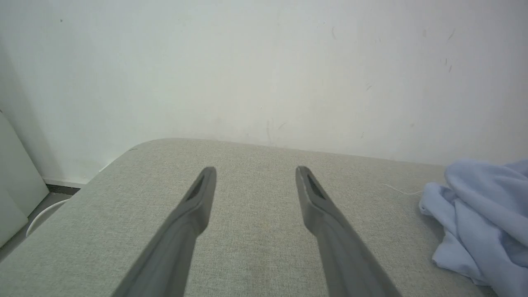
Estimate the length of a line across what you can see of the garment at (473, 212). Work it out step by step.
True span ~ 12.7 cm
Edges: (473, 160), (473, 281)
Apparent span = 281 - 160 = 121 px
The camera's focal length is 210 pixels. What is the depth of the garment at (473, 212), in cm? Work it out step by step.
Depth = focal length * true span / apparent span = 210 * 12.7 / 121 = 22.0 cm
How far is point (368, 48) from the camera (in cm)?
46.5
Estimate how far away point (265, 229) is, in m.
0.234
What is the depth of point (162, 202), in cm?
26.9
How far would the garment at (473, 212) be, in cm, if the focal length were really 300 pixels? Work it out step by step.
Depth = focal length * true span / apparent span = 300 * 12.7 / 121 = 31.5 cm
